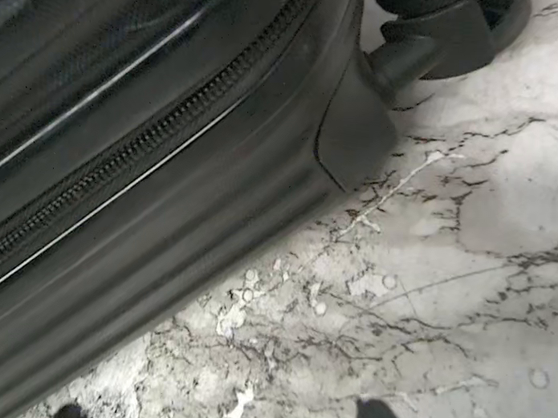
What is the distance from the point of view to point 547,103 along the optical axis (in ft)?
0.710

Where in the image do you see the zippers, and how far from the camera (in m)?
(61, 200), 0.134 m

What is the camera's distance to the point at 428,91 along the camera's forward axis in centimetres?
23.8

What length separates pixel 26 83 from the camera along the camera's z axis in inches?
4.26

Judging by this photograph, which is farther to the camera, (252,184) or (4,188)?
(252,184)

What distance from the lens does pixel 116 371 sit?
0.257 meters

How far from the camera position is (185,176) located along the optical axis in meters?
0.144

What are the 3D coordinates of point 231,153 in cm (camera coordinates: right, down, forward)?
(-1.4, -1.5, 14.6)

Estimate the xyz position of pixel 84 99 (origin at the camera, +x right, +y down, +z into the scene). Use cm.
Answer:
(-4.4, -2.3, 11.6)

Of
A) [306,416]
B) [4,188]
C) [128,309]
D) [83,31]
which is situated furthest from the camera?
[306,416]

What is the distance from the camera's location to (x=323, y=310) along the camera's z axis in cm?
22.6

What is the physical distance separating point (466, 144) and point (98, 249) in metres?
0.149

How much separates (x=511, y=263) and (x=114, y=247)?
13.8 centimetres

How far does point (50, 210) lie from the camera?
13.6cm

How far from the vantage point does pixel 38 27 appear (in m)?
0.099

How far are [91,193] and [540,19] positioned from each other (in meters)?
0.194

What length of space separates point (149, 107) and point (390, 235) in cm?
13.0

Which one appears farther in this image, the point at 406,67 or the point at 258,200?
the point at 406,67
